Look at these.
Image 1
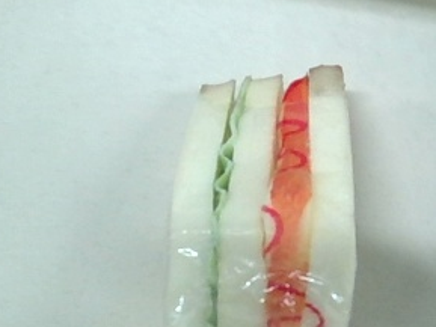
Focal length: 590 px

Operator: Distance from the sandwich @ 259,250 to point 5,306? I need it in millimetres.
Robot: 134 millimeters.
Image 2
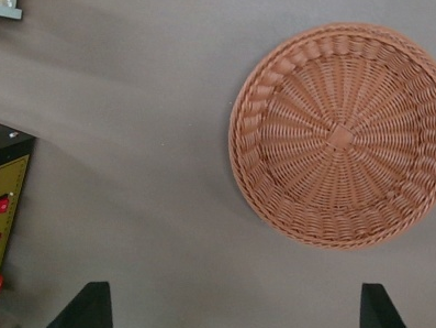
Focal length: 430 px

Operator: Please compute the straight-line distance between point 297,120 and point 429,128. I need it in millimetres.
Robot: 177 millimeters.
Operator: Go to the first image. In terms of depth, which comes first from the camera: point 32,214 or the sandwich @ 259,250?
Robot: The sandwich @ 259,250.
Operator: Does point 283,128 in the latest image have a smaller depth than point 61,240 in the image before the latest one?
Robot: No.
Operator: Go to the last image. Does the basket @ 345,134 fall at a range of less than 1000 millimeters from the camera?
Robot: Yes.
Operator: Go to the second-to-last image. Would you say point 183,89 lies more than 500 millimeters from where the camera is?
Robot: No.
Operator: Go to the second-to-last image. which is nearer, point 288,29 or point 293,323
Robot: Point 293,323.
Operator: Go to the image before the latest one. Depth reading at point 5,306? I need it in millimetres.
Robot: 235 millimeters.
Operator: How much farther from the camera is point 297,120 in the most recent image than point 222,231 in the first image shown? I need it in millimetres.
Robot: 418 millimeters.
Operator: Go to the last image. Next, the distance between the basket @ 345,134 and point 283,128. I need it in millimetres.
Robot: 84 millimeters.
